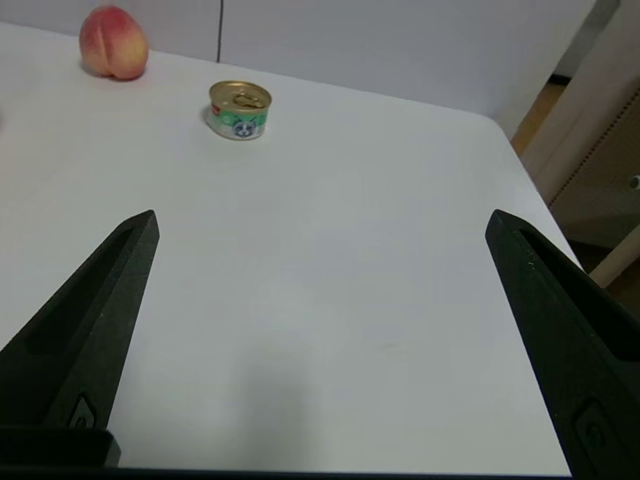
Can you measure point [633, 64] to point [204, 53], in inches?
Answer:
around 47.3 inches
Can you measure point [181, 255] to point [428, 103], in inches?
Answer:
around 17.8 inches
Can you measure point [545, 153] to point [117, 111], in inches?
Answer:
around 59.0 inches
how about point [204, 53], is it farther than 50 inches from the camera
Answer:
no
How far is point [545, 153] from me, looking through this camera, in inches?
Answer:
around 61.5 inches
I need the depth offset of point [633, 64] relative to point [117, 111], please. Measure in inches.
Answer:
around 30.4 inches
quick q: point [181, 255] under 20 inches from the cam?
Answer:
yes
For this image, determine the depth of point [295, 397]. Measure in inches.
Answer:
around 10.6 inches
